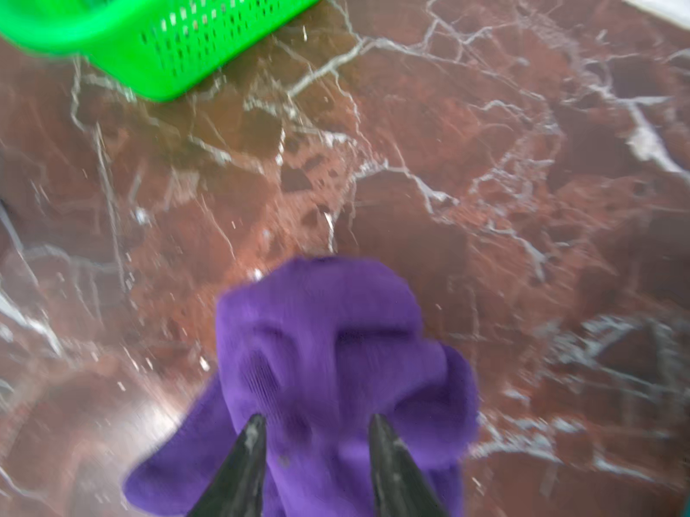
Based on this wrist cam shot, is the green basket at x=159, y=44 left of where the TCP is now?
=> yes
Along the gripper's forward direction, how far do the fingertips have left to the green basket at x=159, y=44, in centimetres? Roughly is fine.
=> Around 17 centimetres forward.
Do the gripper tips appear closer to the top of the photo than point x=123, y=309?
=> No.
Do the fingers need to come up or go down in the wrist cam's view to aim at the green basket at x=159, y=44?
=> It's up.
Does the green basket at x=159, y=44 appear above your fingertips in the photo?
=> Yes.
